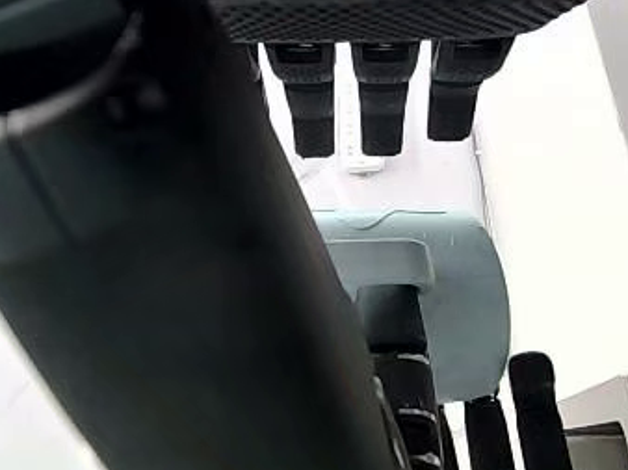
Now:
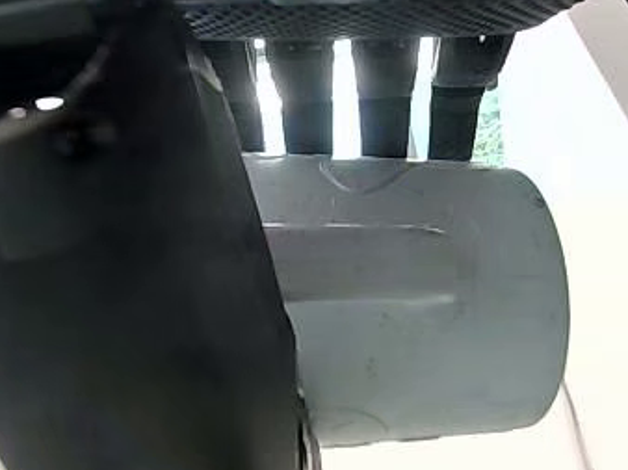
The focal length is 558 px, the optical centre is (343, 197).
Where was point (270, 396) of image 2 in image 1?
on the gripper
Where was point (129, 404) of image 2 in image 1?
on the gripper
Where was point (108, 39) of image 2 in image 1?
on the gripper
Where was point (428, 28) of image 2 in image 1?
on the gripper
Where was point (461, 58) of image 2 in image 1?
on the gripper
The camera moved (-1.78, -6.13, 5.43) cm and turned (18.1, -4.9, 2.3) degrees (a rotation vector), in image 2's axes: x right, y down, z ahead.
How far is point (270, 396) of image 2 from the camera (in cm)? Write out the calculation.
Match in image 1: it moves with the camera, so can't triangulate
Depth ≈ 6.3 cm
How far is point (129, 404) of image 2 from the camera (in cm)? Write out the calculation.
Match in image 1: it moves with the camera, so can't triangulate
Depth ≈ 5.3 cm
